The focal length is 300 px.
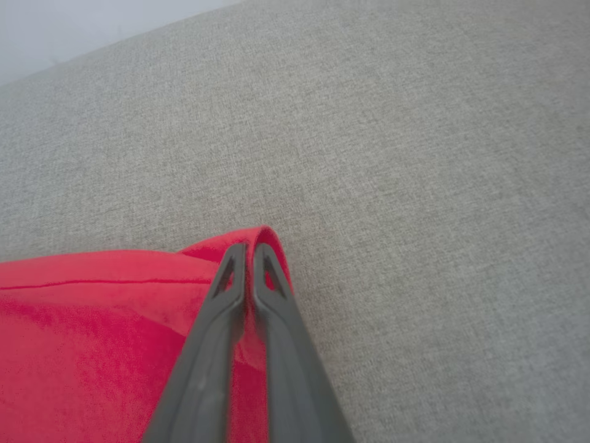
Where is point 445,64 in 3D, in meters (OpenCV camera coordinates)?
(0.091, -0.095, 0.192)

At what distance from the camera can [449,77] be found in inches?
7.35

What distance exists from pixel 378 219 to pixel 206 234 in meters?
0.082

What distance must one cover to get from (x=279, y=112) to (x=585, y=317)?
0.555ft

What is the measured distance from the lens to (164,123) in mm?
185

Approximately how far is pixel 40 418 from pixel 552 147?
0.269 metres

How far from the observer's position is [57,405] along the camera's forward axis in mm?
115

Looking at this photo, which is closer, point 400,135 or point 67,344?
point 67,344

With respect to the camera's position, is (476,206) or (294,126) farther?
(294,126)

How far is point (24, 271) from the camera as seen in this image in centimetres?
13.8

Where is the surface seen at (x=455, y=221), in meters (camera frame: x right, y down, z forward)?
(0.072, 0.000, 0.145)

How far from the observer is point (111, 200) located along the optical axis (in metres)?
0.160

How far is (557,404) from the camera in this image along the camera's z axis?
11.6 cm

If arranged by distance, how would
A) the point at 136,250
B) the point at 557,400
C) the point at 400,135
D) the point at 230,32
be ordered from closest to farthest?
the point at 557,400
the point at 136,250
the point at 400,135
the point at 230,32

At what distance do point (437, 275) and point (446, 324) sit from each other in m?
0.020

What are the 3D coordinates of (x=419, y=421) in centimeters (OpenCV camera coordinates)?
(4.5, 7.3, 11.5)

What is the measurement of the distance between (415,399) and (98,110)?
0.816ft

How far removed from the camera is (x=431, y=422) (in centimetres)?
11.5

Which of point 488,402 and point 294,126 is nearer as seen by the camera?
point 488,402

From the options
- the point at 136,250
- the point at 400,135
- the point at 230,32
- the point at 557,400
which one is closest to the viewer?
the point at 557,400

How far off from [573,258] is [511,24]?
165 mm

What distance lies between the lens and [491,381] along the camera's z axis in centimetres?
11.9

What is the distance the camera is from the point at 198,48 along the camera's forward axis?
0.222 metres
